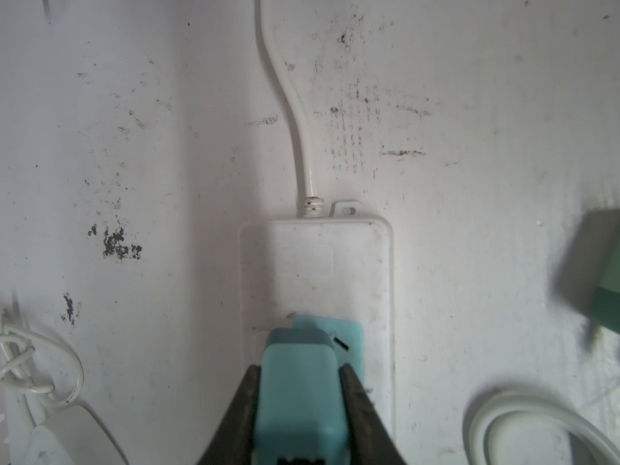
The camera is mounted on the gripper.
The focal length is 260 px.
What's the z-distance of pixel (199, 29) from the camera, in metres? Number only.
0.176
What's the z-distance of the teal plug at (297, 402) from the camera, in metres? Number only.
0.072
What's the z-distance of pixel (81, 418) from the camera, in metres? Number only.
0.224
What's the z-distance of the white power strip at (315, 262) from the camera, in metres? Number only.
0.125
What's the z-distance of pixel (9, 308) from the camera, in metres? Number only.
0.275
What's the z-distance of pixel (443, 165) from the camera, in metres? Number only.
0.132
